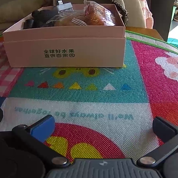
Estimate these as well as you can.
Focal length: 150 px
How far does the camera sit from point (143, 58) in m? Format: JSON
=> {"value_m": 0.251}
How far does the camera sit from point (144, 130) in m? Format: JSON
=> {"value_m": 0.142}
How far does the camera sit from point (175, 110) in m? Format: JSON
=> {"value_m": 0.157}
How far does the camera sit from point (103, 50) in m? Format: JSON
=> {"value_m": 0.213}
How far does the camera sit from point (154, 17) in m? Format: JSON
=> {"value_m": 0.836}
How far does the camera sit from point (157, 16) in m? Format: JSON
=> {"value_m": 0.833}
